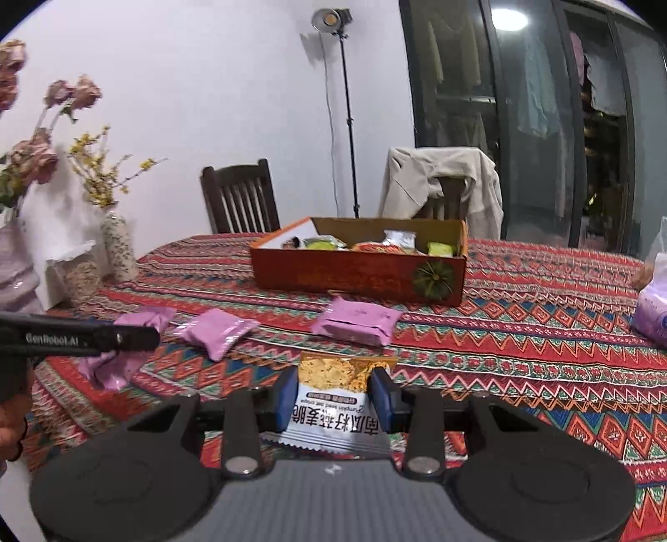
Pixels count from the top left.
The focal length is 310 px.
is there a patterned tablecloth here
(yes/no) yes
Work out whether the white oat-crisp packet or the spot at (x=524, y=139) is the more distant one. spot at (x=524, y=139)
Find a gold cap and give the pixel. gold cap not found
